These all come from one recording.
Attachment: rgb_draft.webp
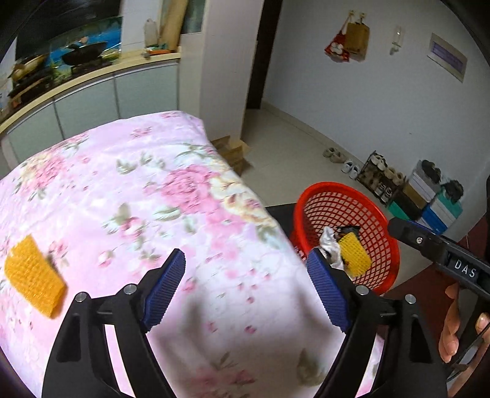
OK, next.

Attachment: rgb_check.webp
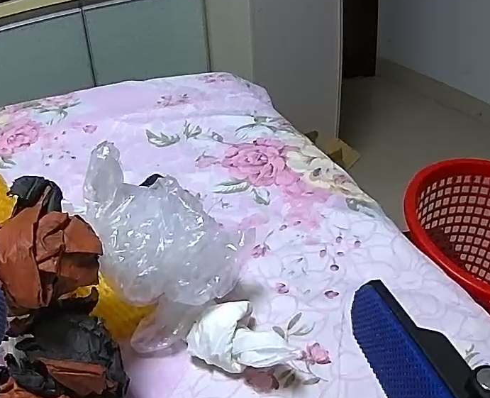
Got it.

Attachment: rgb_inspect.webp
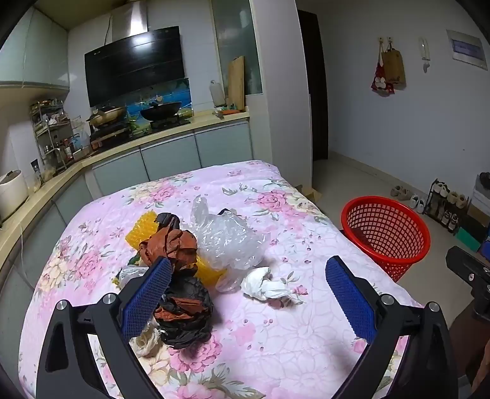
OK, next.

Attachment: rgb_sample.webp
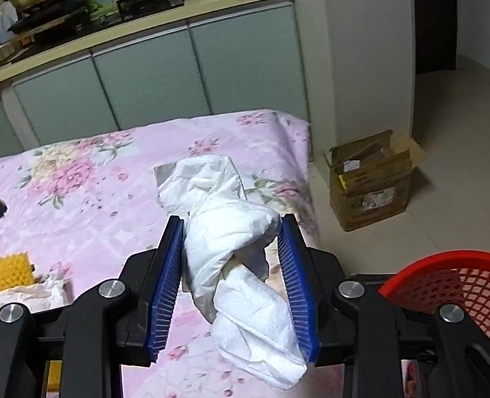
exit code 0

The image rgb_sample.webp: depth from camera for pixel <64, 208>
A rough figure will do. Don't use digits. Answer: Sixteen inches
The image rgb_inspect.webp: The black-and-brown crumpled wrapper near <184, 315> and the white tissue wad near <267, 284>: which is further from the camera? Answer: The white tissue wad
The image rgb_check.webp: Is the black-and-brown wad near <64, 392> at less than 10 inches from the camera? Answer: Yes
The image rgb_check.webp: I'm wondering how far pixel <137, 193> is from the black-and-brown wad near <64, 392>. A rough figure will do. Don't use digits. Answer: Five inches
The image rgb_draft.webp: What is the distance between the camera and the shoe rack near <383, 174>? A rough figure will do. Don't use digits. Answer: Fifty-one inches
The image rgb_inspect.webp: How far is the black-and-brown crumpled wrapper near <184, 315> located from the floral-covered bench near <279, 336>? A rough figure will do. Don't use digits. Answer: Four inches
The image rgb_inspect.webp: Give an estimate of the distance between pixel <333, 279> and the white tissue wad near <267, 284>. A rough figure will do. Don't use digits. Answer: Five inches
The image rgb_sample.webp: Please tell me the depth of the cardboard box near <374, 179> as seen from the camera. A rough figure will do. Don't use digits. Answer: Forty-one inches
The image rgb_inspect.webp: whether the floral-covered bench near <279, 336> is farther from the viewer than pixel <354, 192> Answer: No
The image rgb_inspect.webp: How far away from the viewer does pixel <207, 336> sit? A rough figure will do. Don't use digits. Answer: Seven inches
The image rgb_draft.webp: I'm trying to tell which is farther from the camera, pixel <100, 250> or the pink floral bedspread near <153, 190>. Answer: The pink floral bedspread near <153, 190>
